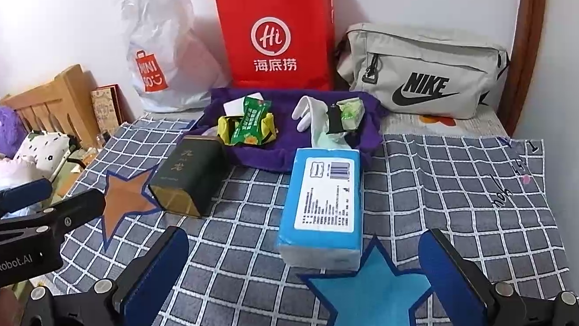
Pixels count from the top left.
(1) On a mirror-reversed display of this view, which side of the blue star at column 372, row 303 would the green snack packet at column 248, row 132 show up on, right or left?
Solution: Right.
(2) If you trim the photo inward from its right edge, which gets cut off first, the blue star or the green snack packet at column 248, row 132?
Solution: The blue star.
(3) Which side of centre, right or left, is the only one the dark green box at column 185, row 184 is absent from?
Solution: Right.
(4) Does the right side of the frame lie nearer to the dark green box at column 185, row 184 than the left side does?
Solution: No.
